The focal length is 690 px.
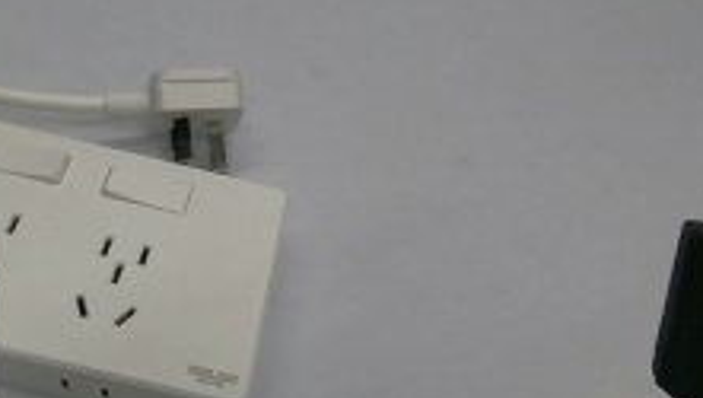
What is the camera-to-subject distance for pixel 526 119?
34.9 centimetres

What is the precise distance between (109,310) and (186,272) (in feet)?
0.091

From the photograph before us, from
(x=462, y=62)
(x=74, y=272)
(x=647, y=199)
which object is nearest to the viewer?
(x=74, y=272)

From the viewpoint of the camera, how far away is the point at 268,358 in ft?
0.776

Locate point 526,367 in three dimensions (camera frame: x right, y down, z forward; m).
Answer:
(0.064, 0.063, 0.261)

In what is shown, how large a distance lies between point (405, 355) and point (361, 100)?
0.130 meters

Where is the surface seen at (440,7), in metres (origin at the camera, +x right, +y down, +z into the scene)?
(0.047, -0.103, 0.390)

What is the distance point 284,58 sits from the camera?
1.098ft

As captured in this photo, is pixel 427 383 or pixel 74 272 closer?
pixel 74 272

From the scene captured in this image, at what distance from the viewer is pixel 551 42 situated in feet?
1.292

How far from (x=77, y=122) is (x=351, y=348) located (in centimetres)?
14.6

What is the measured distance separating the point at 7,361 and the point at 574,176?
9.97 inches

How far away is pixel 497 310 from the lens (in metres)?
0.274

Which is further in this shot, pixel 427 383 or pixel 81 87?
pixel 81 87

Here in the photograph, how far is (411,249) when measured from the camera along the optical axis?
282 mm

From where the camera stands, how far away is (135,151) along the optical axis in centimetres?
27.8

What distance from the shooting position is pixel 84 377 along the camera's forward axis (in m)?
0.196

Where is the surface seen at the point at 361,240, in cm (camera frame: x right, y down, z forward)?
(0.3, 1.7, 27.8)

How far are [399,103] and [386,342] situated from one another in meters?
0.128

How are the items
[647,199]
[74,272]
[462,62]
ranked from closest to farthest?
[74,272], [647,199], [462,62]

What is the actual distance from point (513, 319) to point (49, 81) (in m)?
0.217

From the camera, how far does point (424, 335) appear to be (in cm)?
25.8
